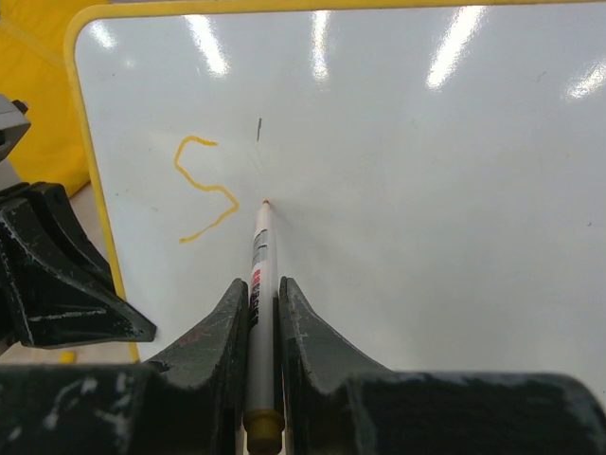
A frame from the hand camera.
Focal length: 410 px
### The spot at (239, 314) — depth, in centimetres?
10.6 centimetres

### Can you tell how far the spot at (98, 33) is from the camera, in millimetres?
194 millimetres

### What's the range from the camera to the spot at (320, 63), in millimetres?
183 millimetres

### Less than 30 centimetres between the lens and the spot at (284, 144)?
Yes

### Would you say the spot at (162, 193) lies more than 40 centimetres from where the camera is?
No

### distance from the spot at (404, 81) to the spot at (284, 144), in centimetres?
6.1 centimetres

